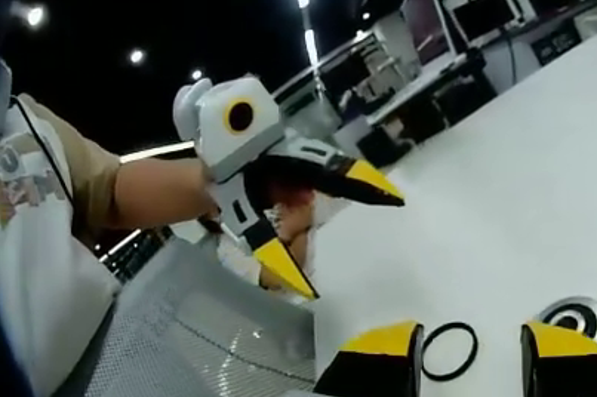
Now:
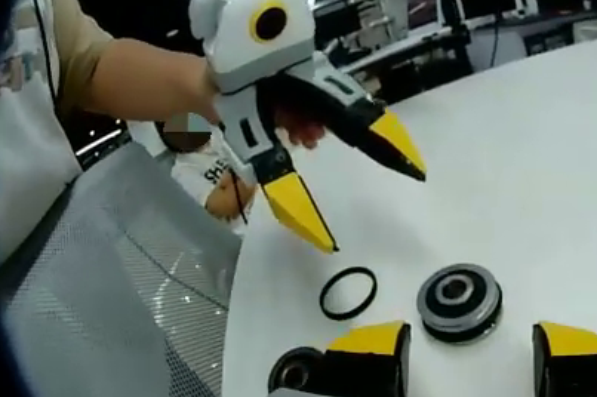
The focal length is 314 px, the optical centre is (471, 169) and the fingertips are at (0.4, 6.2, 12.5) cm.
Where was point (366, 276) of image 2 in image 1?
[464, 330]
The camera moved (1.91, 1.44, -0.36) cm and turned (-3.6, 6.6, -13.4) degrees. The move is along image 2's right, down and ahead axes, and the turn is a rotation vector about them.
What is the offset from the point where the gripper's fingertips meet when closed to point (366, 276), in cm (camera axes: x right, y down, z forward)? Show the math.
Same point in image 1: (464, 330)
Lens distortion: too large to triangulate
Depth ≈ 19.7 cm
Right of the camera ≈ -7.2 cm
Down from the camera ≈ 7.3 cm
Offset = (right, down, depth) - fingertips = (-7.2, 7.3, 19.7) - (0.4, 6.2, 12.5) = (-7.6, 1.1, 7.2) cm
Between the fingers? no
